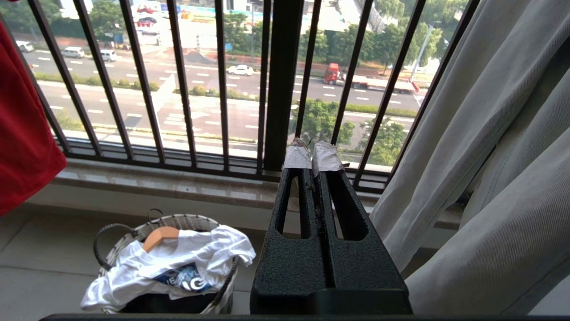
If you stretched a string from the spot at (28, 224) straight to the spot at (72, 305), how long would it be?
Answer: ~41.6 centimetres
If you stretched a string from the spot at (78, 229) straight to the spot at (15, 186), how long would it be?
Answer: ~67.3 centimetres
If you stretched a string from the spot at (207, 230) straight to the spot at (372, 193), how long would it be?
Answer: ~60.0 centimetres
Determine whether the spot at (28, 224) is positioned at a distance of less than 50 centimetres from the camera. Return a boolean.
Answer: False
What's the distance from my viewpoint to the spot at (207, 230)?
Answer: ~84.7 centimetres
